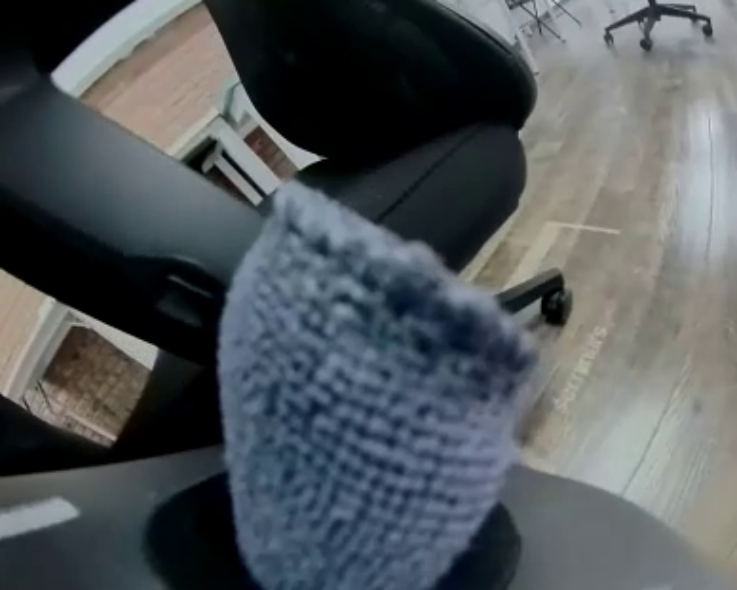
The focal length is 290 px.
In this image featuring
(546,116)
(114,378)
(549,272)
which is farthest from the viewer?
(114,378)

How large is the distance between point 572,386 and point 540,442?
11.3 centimetres

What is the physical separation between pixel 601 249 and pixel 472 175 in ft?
2.01

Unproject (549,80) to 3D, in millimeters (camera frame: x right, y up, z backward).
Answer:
(1034, 1177, -1251)

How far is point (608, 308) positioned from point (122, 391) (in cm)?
209.7

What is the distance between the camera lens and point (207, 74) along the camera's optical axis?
112.1 cm

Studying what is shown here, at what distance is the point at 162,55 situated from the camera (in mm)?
971

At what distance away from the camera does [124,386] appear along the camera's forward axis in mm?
1269

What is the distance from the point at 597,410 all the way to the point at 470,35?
529 mm

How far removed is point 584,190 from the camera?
0.70 meters

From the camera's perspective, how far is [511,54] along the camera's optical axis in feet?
0.49

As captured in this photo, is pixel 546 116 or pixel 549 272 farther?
pixel 546 116

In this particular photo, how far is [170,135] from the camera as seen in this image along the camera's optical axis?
3.672 ft

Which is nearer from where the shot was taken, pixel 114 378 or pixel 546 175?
pixel 546 175

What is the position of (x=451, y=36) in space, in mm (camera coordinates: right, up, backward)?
(60, 175, -154)

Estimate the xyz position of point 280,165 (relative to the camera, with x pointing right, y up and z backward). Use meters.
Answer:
(-0.478, 0.715, -1.454)

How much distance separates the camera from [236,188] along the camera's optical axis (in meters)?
1.34

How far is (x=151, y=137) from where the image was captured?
1.07 meters

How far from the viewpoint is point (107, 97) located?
0.90 m

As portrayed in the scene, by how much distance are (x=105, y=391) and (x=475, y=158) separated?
198.0 centimetres

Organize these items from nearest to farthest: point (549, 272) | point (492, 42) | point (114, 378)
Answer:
point (492, 42) → point (549, 272) → point (114, 378)

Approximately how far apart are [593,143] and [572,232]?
456mm
